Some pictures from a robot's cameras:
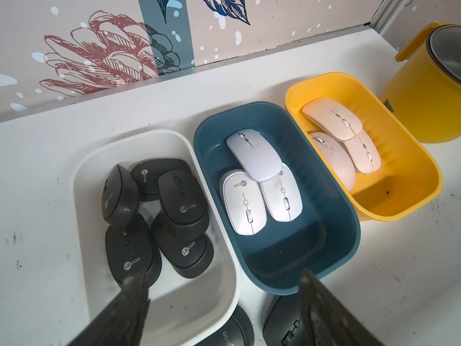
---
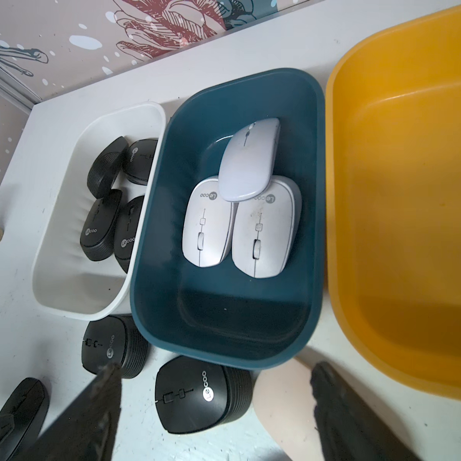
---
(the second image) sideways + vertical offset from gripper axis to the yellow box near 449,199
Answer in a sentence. In the wrist camera view, aligning the jaws with the yellow box near 449,199 takes a move of 18.7 centimeters right and 1.3 centimeters up.
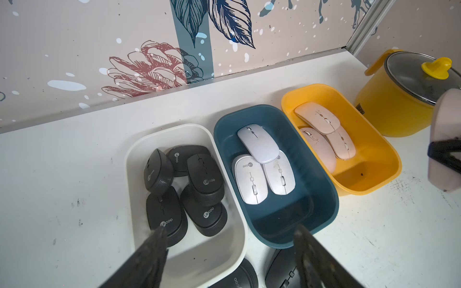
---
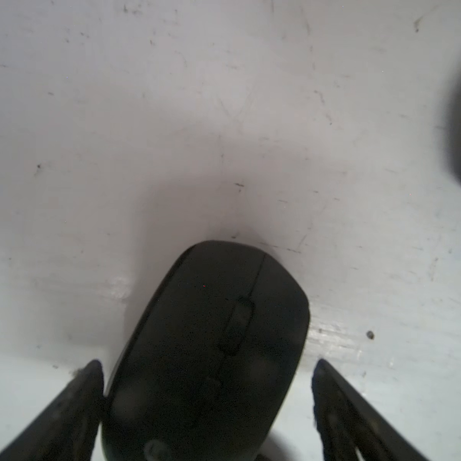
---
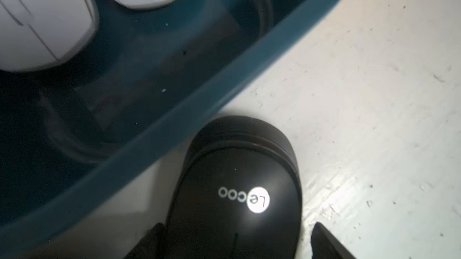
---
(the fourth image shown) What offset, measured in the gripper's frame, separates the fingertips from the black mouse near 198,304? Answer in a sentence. The displacement from the fingertips to the black mouse near 198,304 in the end-effector frame is 0.3 centimeters left, 2.9 centimeters up and 0.2 centimeters forward.
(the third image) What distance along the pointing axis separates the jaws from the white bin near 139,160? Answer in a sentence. Along the tool axis, the white bin near 139,160 sits beyond the tool tip by 20.5 centimeters.
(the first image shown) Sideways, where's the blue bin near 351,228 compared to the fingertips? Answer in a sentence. The lateral offset of the blue bin near 351,228 from the gripper fingertips is 16.7 centimeters right.
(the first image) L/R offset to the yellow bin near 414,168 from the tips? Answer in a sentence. Relative to the jaws, the side-to-side position of the yellow bin near 414,168 is 31.3 centimeters right.
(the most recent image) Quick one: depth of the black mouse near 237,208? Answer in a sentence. The black mouse near 237,208 is at a depth of 7.3 centimeters.
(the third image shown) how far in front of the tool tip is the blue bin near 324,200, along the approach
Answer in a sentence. The blue bin near 324,200 lies ahead of the gripper tips, along the gripper axis, by 15.5 centimeters.
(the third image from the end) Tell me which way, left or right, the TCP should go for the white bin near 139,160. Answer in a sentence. Relative to my fingers, the white bin near 139,160 is on my left.
